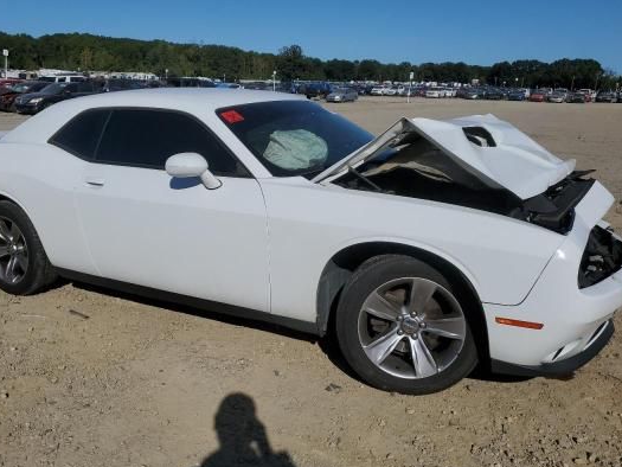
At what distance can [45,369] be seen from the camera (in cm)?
347

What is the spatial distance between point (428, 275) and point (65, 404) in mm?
1940

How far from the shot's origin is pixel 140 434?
2.88 meters

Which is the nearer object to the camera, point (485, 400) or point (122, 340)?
point (485, 400)

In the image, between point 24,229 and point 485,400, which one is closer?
point 485,400

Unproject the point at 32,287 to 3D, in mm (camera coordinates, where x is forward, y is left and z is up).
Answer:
(4330, 1982, -383)

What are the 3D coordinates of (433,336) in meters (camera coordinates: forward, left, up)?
(3.17, -0.62, -0.52)

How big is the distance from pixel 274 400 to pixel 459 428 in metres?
0.93

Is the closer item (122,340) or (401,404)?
(401,404)

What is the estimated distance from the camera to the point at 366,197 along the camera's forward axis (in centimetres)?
316

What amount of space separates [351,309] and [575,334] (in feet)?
3.46

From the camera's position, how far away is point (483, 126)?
12.9ft

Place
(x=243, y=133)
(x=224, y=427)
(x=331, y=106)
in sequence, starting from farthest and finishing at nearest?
(x=331, y=106) > (x=243, y=133) > (x=224, y=427)

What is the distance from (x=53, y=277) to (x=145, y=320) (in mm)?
800

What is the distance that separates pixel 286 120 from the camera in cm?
404

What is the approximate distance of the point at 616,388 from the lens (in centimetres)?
336

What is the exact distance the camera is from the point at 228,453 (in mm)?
2757

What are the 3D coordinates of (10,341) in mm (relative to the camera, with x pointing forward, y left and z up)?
(3788, 1874, -675)

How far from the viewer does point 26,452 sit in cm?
272

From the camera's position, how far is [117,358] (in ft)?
11.9

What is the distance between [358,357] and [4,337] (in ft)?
7.46

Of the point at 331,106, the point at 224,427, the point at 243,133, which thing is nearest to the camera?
the point at 224,427

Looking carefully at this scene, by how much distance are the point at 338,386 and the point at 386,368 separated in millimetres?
299
